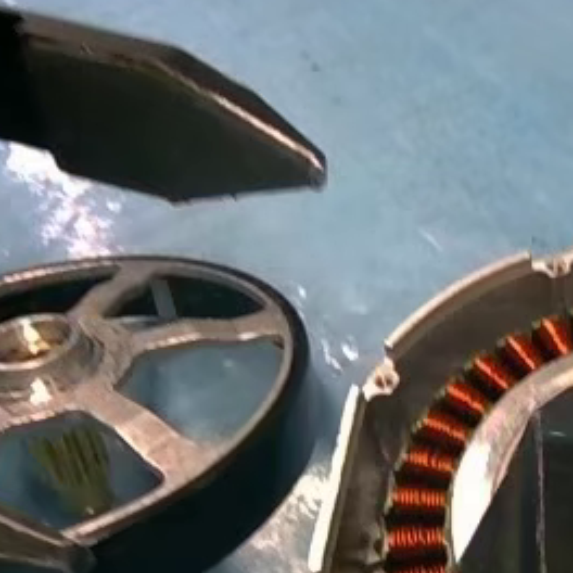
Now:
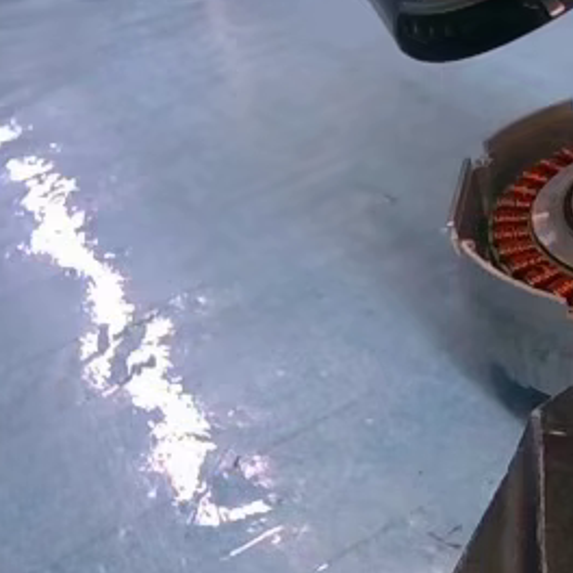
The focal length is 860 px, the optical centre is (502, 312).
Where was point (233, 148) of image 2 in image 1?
hidden
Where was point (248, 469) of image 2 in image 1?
out of view
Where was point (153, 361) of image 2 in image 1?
out of view
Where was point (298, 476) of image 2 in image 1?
out of view
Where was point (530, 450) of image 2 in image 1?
on the gripper
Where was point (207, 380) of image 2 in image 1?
out of view
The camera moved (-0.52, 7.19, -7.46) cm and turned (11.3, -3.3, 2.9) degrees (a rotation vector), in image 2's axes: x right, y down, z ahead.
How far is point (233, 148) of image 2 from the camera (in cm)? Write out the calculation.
Match in image 1: hidden, so can't triangulate
Estimated depth ≈ 30.8 cm
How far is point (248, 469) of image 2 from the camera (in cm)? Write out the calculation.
Match in image 1: out of view, so can't triangulate
Estimated depth ≈ 17.8 cm
